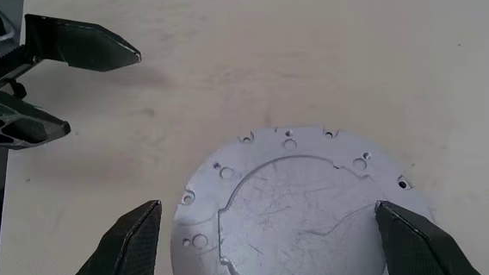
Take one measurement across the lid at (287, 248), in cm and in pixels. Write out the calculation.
Physical size ~ 6.2 cm
Opposite edges: (170, 248), (381, 248)
Size in the image = 381 - 170 = 211 px
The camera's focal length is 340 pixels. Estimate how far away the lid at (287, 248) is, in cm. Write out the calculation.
Distance = focal length * physical size / size in the image = 340 * 6.2 / 211 = 10.0 cm
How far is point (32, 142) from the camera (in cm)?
15.5
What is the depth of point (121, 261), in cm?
7.2
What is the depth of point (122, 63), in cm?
19.8
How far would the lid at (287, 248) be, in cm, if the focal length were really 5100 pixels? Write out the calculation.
Distance = focal length * physical size / size in the image = 5100 * 6.2 / 211 = 149.9 cm
